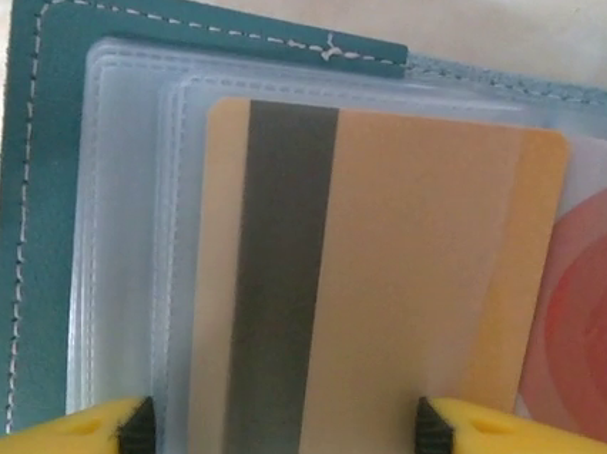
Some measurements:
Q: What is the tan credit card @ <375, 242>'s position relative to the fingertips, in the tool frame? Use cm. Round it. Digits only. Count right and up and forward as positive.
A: [1, 3, 0]
